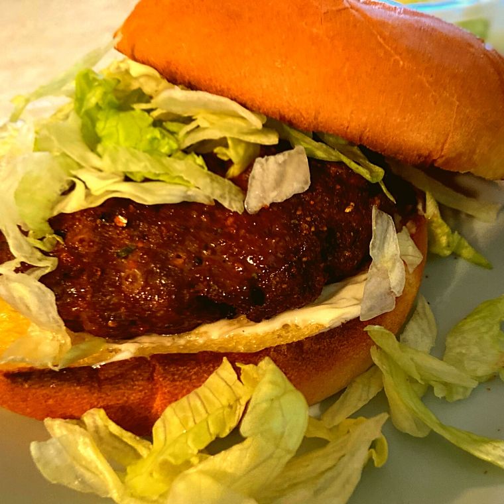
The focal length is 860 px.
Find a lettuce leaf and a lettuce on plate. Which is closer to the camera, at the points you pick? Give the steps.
Lettuce leaf: pixel (174, 174), depth ≈ 19.4 cm
Lettuce on plate: pixel (448, 237), depth ≈ 25.1 cm
Compare the depths: 19.4 < 25.1
Answer: lettuce leaf
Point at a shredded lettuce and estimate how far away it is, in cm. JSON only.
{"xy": [330, 151], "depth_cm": 20.4}
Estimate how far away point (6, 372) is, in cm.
19.9
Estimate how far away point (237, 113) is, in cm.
19.4
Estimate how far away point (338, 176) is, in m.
0.21
